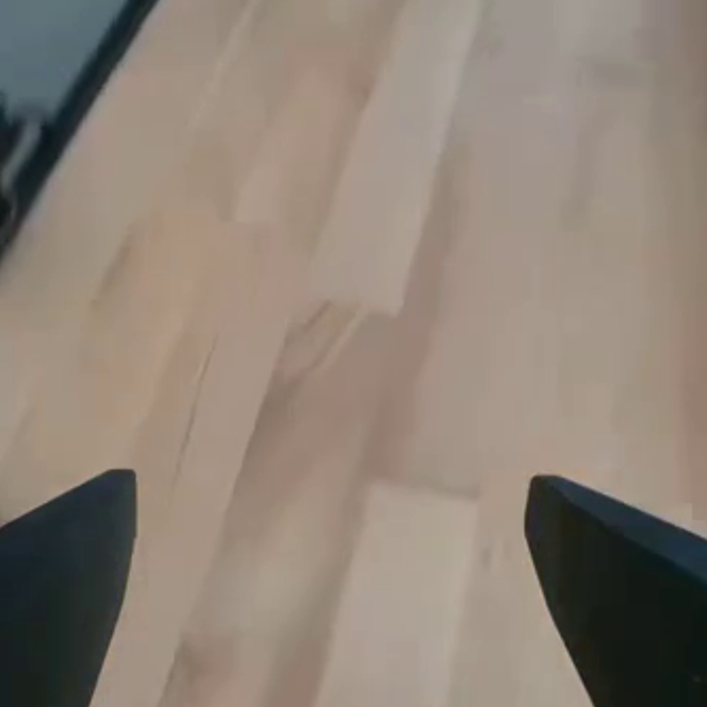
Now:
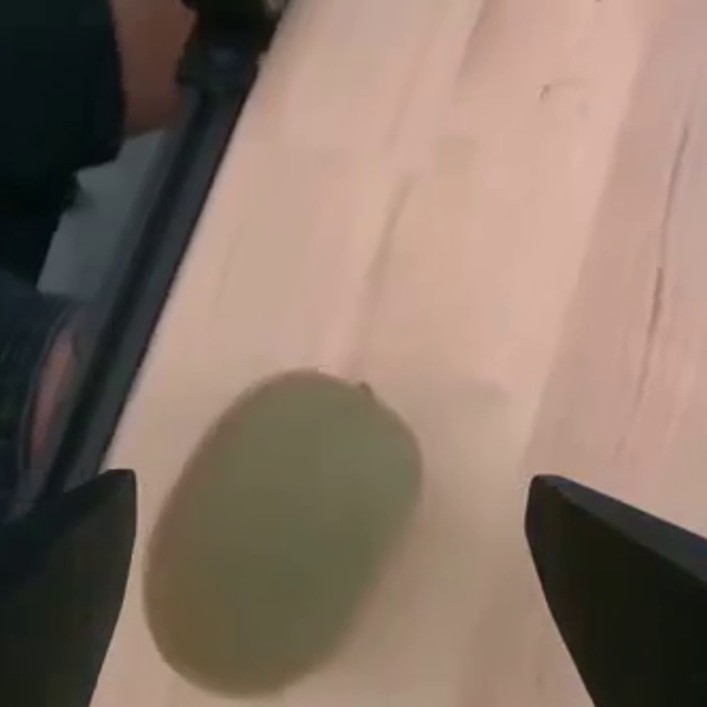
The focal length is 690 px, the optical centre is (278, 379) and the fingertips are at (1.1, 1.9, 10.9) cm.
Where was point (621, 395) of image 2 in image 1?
[161, 486]
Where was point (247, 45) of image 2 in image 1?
out of view
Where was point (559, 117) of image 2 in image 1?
[144, 332]
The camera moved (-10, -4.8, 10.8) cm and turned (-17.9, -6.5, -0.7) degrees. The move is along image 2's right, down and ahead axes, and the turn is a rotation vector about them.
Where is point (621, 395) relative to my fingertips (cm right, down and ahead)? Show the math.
Same point in image 1: (161, 486)
Lens distortion: small
Without the rotation = (161, 486) rotated by (17.9, 6.5, 0.7) degrees = (241, 268)
Parallax in x = 241 - 621 = -380 px
Pixels from centre = 241 - 278 = -37 px
Depth = (focal length * move right - pixels from centre * move ahead) / parallax = (690 * (-10) - (-37) * 10.8) / (-380) = (-6900 - (-399.6)) / (-380) = -6500.4 / (-380) = 17.1 cm
Right of the camera = (x - centre x) * depth / focal length = (621 - 278) * 17.1 / 690 = 8.5 cm
Down from the camera = (y - centre y) * depth / focal length = (395 - 379) * 17.1 / 690 = 0.4 cm
From the fingertips = (right, down, depth) - fingertips = (8.5, 0.4, 17.1) - (1.1, 1.9, 10.9) = (7.4, -1.5, 6.2) cm
Between the fingers? no
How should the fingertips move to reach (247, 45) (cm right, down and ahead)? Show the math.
Same point in image 1: out of view, so can't triangulate
Depth ≈ 19.9 cm
Right of the camera = (x - centre x) * depth / focal length = (247 - 278) * 19.9 / 690 = -0.9 cm
Down from the camera = (y - centre y) * depth / focal length = (45 - 379) * 19.9 / 690 = -9.6 cm
From the fingertips = (right, down, depth) - fingertips = (-0.9, -9.6, 19.9) - (1.1, 1.9, 10.9) = (-2.0, -11.5, 9.0) cm
Between the fingers? no
